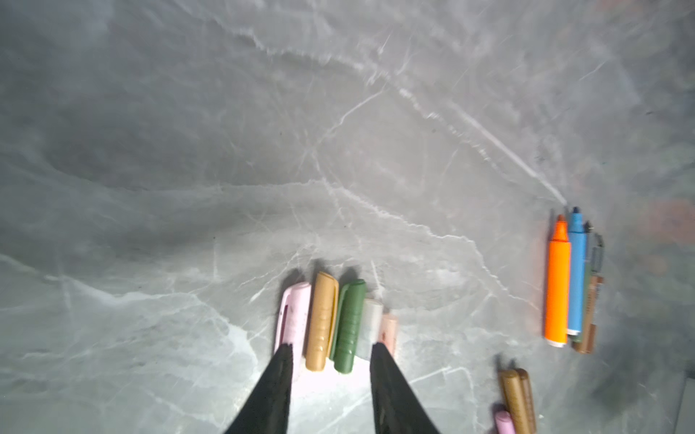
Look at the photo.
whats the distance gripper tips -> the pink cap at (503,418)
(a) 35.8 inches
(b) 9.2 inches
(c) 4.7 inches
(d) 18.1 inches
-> (b)
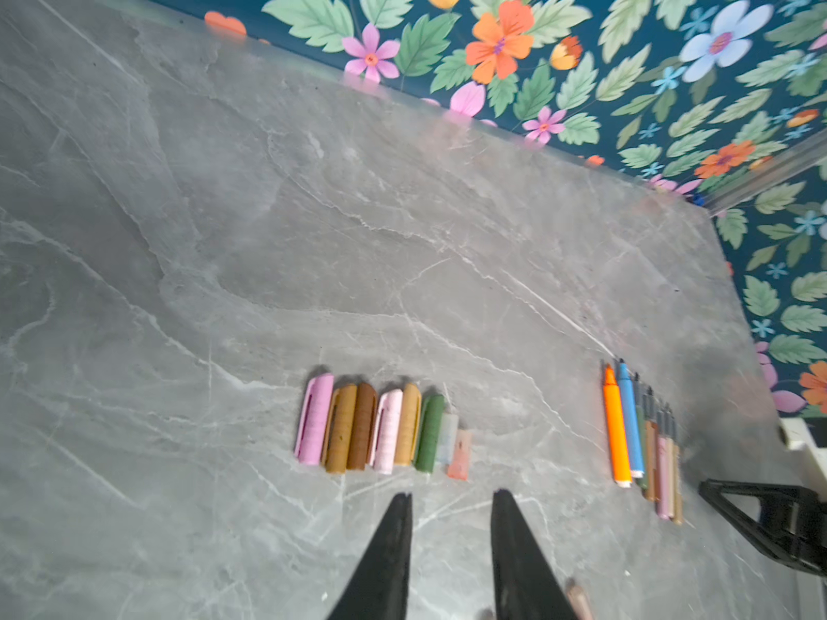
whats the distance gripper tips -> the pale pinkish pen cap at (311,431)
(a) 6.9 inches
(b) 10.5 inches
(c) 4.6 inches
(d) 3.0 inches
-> (a)
